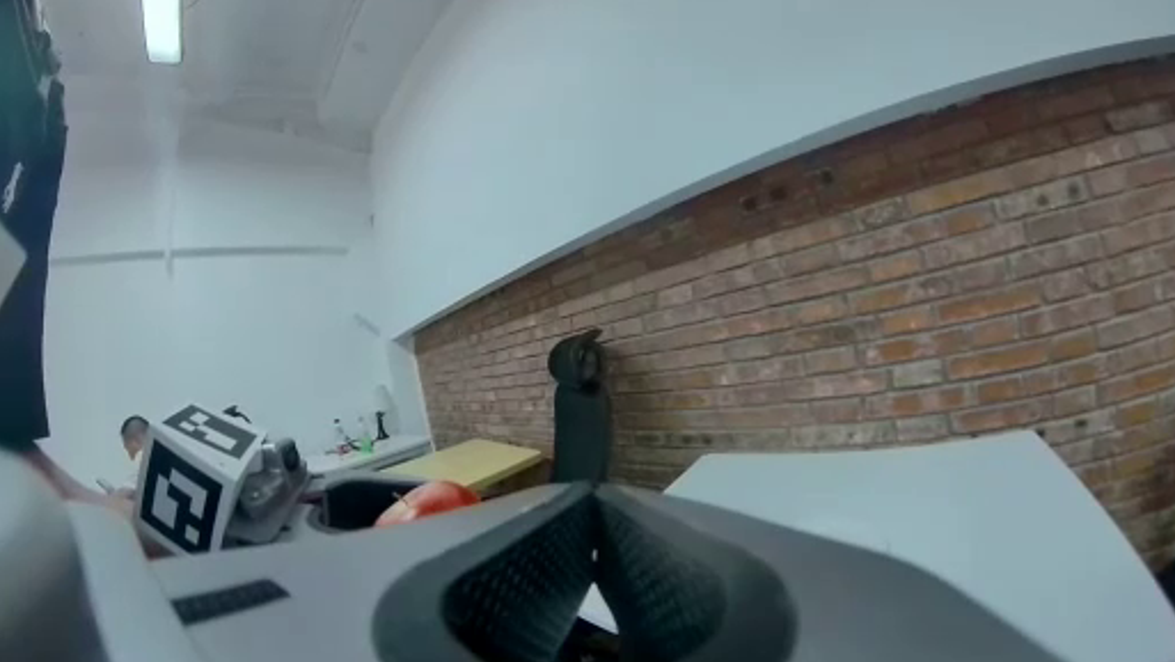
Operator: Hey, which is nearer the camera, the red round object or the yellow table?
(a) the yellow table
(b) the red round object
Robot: (b)
